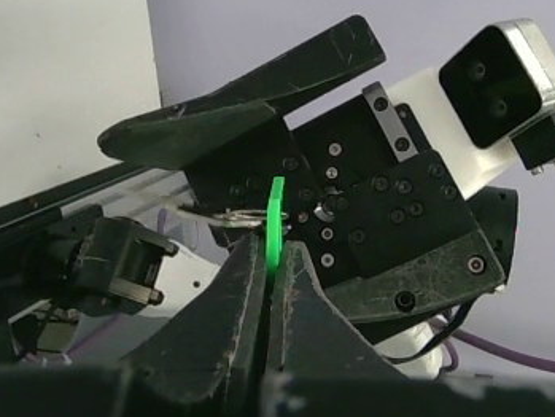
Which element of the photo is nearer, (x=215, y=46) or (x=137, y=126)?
(x=137, y=126)

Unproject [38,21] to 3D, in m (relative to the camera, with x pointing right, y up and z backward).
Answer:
(-0.239, 0.188, -0.623)

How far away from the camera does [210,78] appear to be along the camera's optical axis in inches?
32.50

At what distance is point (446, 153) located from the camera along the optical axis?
265 millimetres

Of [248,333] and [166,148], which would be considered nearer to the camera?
[248,333]

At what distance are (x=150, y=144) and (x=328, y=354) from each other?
0.156 metres

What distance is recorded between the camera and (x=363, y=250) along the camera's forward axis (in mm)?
249

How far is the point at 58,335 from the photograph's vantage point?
2.195 ft

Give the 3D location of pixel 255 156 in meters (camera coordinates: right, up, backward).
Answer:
(-0.009, 0.022, -0.265)

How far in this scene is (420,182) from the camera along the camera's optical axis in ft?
0.816

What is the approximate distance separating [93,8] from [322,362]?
69.4 cm

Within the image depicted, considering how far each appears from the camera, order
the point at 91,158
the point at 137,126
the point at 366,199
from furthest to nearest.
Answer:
the point at 91,158
the point at 366,199
the point at 137,126

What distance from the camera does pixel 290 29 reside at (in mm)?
761

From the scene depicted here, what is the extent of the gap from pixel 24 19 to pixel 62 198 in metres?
0.184

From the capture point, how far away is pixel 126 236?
556 millimetres

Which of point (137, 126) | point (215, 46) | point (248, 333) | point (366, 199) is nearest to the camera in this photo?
point (248, 333)

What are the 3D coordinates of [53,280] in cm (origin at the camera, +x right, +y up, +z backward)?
(-21.2, -6.8, -60.0)

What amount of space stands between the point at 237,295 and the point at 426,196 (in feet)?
0.518

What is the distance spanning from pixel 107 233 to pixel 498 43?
1.340ft

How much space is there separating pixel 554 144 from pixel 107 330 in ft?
2.011

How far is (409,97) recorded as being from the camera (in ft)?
0.892

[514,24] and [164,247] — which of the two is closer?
[514,24]

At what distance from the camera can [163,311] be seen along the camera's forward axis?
56.7 cm
